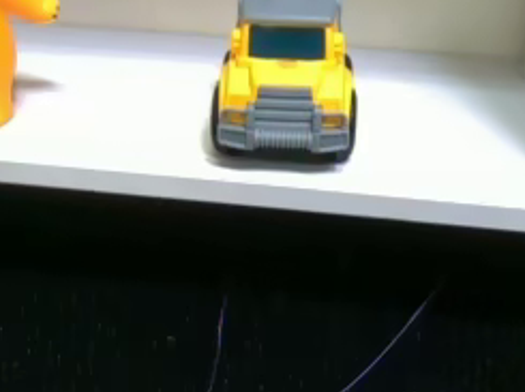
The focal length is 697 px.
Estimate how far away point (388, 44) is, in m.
0.451
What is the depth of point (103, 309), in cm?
37.2
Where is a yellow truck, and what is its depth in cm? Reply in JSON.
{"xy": [284, 67], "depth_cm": 28.9}
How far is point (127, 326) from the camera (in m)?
0.361
